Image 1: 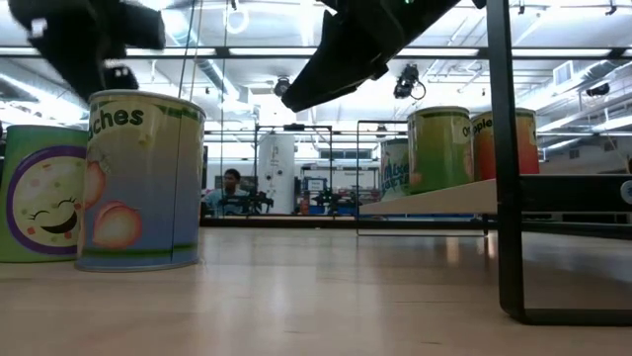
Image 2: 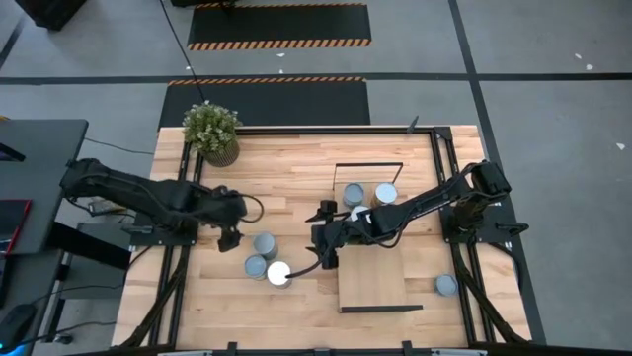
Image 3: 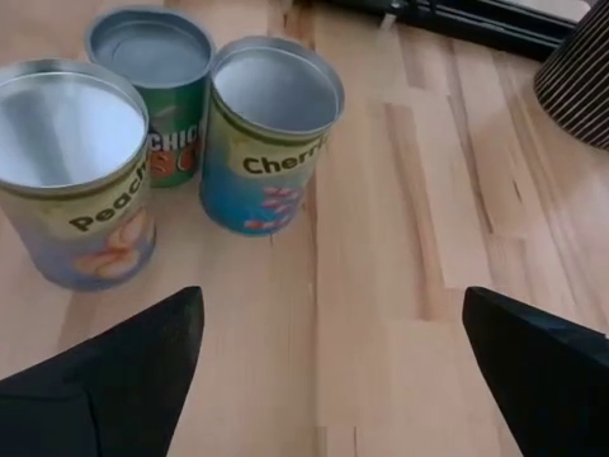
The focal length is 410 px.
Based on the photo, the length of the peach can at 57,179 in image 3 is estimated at 11 centimeters.
